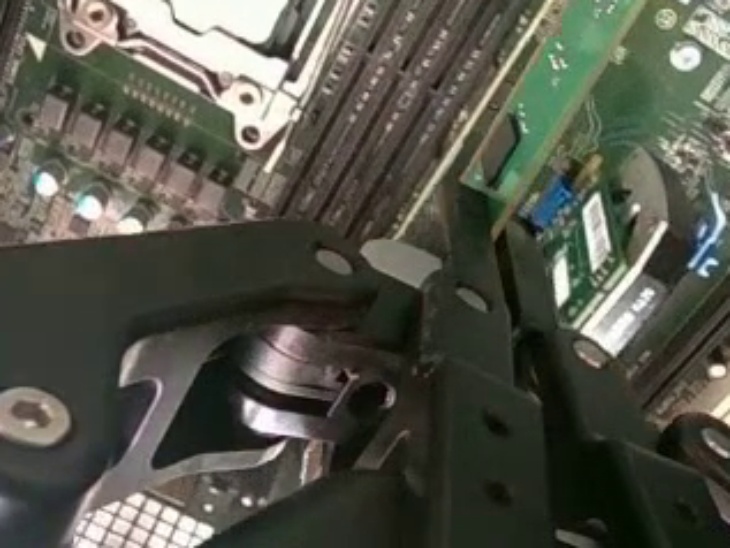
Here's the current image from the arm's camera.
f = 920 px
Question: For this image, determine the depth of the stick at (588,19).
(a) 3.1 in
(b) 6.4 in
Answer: b

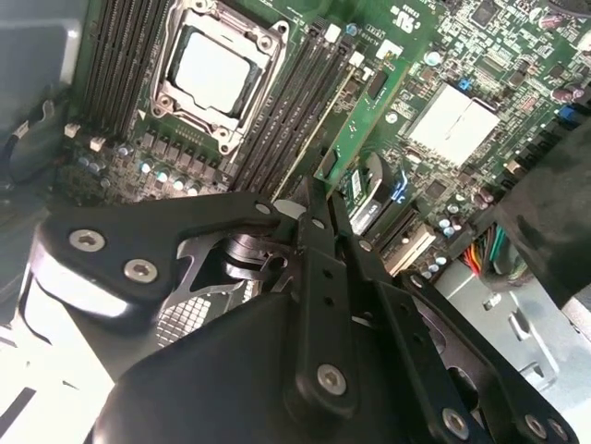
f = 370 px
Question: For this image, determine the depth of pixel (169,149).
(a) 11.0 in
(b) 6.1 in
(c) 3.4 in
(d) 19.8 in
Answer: a

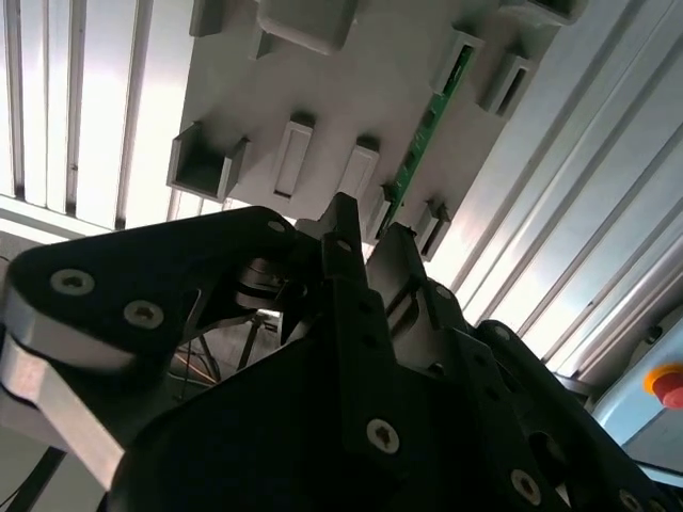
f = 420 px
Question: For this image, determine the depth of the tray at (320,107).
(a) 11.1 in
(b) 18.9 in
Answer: a

